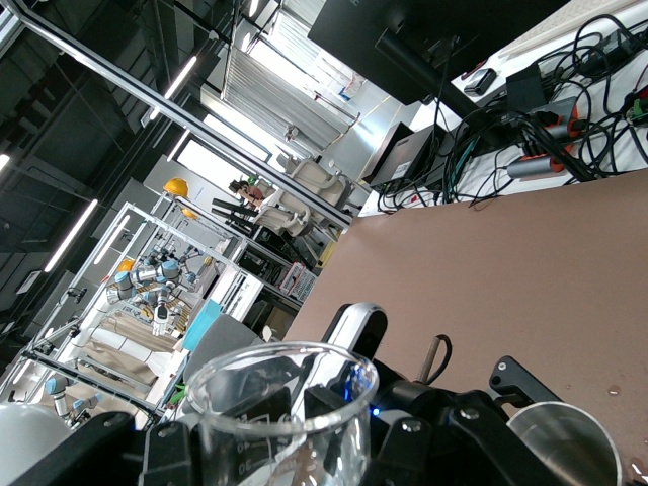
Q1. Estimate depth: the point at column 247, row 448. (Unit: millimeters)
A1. 96 millimeters

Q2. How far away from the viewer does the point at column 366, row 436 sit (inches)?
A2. 4.4 inches

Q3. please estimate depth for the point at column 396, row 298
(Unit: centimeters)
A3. 83.1 centimeters

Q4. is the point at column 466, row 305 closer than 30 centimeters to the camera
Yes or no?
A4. No

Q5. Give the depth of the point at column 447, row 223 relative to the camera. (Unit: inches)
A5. 32.3 inches

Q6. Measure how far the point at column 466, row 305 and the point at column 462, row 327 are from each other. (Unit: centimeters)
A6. 3.9 centimeters

